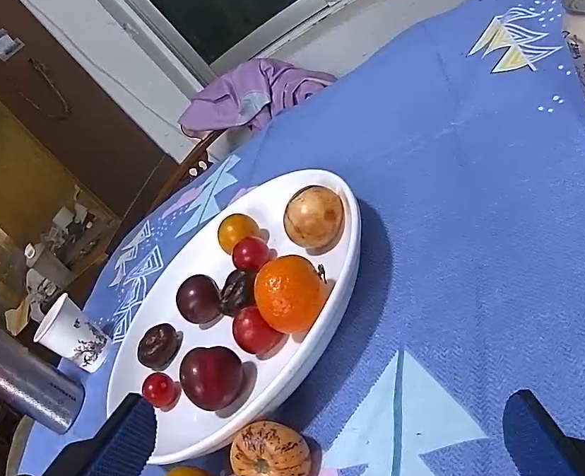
Operator: Is the surface at [148, 274] located more distant from the camera compared to the surface at [528, 255]? Write 1 for yes and 0 for no.
Robot: 1
Operator: Need depth of the surface at [146, 84] from the camera. (in m)
Robot: roughly 1.439 m
Operator: What's the depth of the surface at [213, 87] in this frame, in m?
Robot: roughly 1.198 m
Operator: Could you work out the distance between the surface at [148, 274] and the surface at [343, 419], in m?
Robot: roughly 0.416 m
Operator: More than 0.16 m between the camera and the surface at [191, 312]? Write 1 for yes and 0 for no.
Robot: 1
Operator: Depth estimate for the surface at [542, 245], please. (in m)
Robot: roughly 0.200 m
